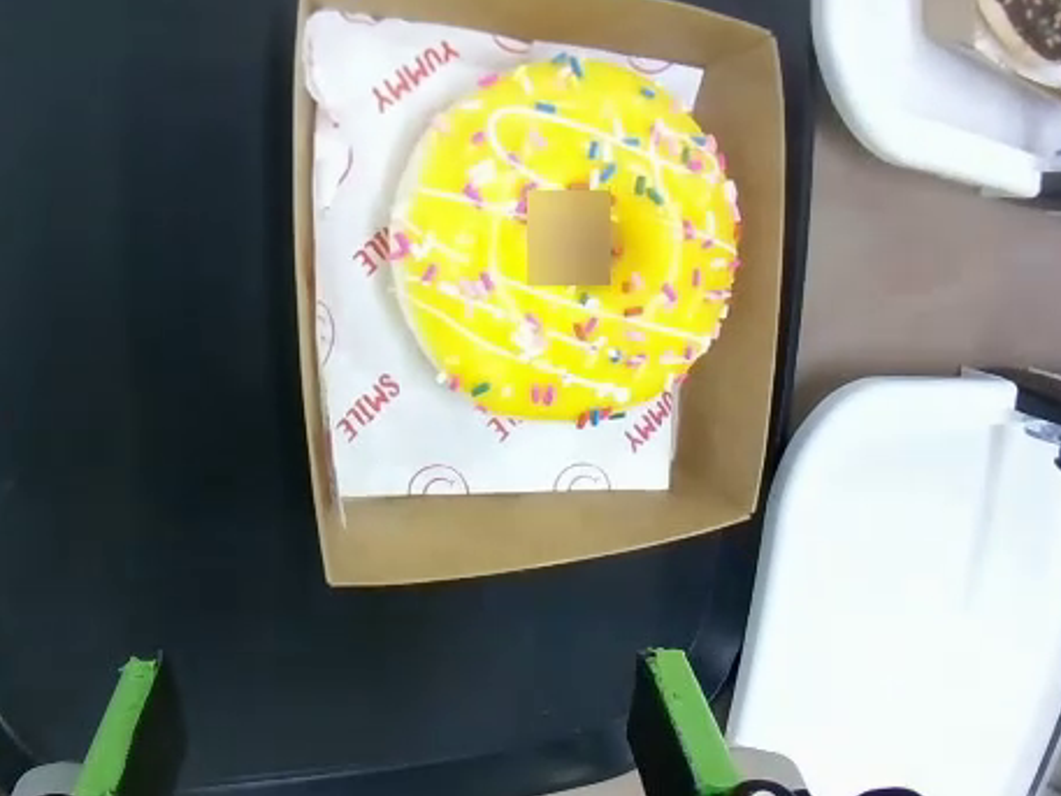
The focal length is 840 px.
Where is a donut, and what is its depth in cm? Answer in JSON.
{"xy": [563, 265], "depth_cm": 20.0}
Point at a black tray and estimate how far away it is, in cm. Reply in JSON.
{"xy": [91, 300], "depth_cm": 20.0}
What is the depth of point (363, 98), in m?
0.205
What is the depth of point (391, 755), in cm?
25.9
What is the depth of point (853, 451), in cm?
26.5
